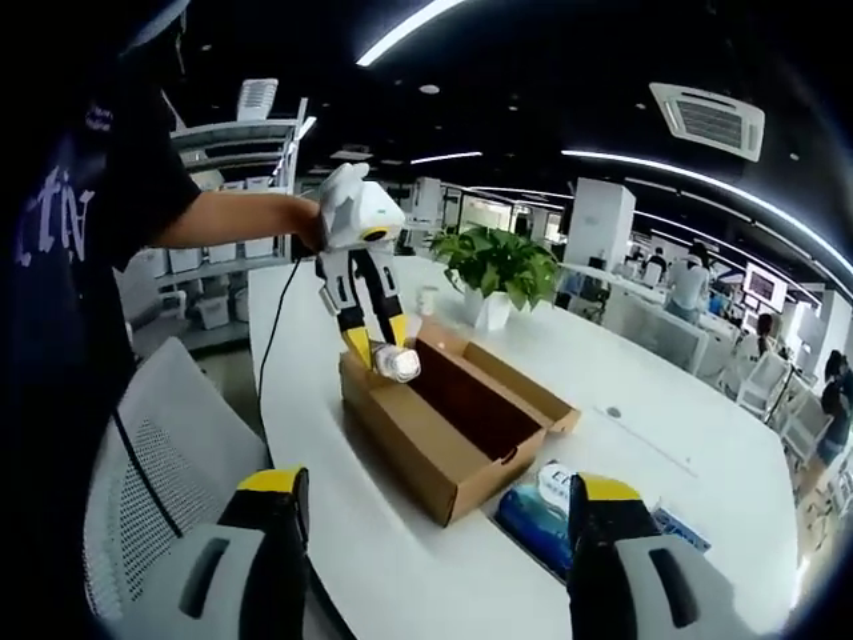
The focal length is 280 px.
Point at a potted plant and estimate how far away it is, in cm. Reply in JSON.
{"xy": [504, 270], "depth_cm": 72.0}
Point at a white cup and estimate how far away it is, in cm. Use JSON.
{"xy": [428, 292], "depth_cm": 85.8}
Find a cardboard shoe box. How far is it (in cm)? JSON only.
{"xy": [460, 430], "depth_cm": 43.3}
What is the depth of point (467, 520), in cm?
28.7
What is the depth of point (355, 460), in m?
0.350
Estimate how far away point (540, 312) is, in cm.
109.1
